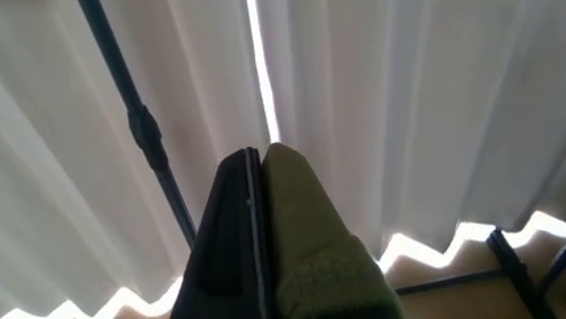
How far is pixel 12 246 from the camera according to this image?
3.064 ft

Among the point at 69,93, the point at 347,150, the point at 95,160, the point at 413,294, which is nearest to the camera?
the point at 69,93

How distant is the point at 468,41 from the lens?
77.9 centimetres

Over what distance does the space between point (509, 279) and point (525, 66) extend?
24.37 inches

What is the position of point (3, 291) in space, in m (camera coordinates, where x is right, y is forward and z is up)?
(-0.765, 1.092, -0.362)

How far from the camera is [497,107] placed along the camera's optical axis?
2.929 ft

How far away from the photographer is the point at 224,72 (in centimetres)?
70.8

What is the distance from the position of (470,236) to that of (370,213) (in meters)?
0.37

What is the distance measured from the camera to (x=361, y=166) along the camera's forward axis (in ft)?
3.20

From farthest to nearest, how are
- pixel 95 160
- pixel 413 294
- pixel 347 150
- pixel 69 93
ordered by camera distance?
1. pixel 413 294
2. pixel 347 150
3. pixel 95 160
4. pixel 69 93

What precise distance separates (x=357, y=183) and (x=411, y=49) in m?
0.35

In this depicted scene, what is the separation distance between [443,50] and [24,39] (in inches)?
26.49

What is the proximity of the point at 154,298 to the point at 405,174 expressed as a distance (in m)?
0.78

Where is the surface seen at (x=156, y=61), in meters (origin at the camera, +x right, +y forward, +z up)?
(-0.200, 0.680, 0.156)

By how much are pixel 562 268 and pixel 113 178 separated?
100.2 cm

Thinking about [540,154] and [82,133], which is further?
[540,154]

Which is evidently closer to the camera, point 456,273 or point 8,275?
point 8,275

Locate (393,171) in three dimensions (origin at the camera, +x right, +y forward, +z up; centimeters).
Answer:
(24.4, 100.4, -2.7)

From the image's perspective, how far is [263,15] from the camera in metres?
0.64

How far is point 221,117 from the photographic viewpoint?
31.20 inches

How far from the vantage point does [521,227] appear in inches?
49.31

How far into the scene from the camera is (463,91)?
0.86 meters
